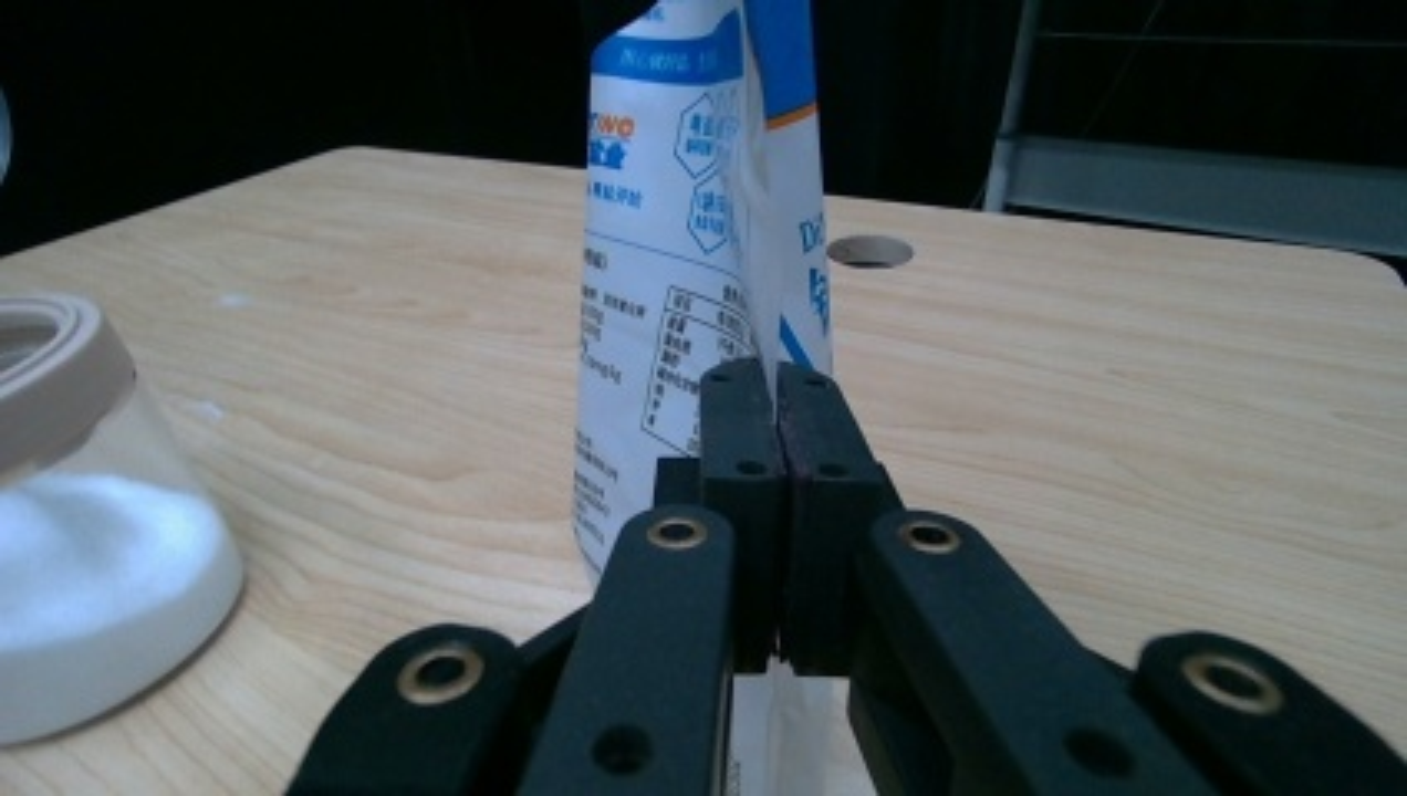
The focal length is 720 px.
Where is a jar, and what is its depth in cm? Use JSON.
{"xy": [121, 555], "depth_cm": 18.4}
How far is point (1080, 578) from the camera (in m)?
0.210
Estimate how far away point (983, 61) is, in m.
1.490
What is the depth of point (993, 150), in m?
1.531
